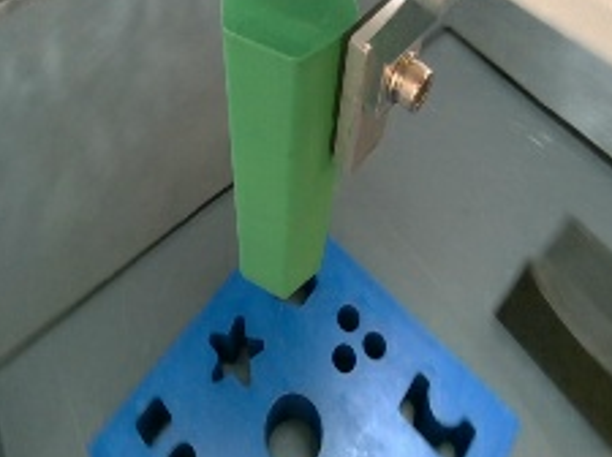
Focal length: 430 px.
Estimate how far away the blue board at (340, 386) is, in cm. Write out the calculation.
Real size ≈ 26.3 cm
Endpoints: (142, 386), (482, 386)
Size in pixels = 482 - 142 = 340 px
Depth = focal length * real size / size in pixels = 430 * 26.3 / 340 = 33.3 cm
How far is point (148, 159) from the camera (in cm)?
43.7
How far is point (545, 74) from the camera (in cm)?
52.9
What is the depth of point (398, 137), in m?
0.52
